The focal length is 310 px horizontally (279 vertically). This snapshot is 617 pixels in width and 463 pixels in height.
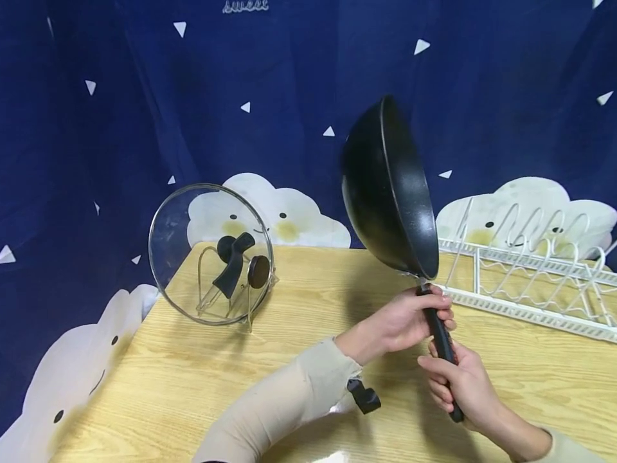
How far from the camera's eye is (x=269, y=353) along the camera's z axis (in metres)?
0.57

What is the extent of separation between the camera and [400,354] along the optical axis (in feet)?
1.84

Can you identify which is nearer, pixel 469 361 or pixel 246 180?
pixel 469 361

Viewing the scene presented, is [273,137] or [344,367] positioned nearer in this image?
[344,367]

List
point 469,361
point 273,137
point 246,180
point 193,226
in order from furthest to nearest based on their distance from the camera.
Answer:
point 193,226 → point 246,180 → point 273,137 → point 469,361

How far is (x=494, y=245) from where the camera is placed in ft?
2.40

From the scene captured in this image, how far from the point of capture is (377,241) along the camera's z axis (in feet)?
1.36

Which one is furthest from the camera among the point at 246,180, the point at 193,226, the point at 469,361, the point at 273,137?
the point at 193,226

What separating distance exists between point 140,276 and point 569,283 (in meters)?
0.90

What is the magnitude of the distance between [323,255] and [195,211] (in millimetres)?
355

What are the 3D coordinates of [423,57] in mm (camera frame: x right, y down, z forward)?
(187, -315, 512)

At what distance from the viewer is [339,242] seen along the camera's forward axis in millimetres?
817

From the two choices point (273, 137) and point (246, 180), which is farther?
point (246, 180)

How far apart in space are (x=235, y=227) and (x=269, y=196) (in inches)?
5.71

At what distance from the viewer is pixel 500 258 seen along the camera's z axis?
73.6 cm

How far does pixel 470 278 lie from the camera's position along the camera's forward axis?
2.318 feet

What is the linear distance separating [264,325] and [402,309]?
32.7 centimetres

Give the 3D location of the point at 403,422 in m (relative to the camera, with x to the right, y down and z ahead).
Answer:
(0.143, 0.322, 0.477)

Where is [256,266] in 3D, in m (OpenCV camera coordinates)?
(-0.099, 0.074, 0.580)

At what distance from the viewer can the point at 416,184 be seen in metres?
0.58

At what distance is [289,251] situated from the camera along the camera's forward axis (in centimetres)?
81.6

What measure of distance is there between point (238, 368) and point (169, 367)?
0.427 feet

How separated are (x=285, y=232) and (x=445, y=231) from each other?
39.0cm
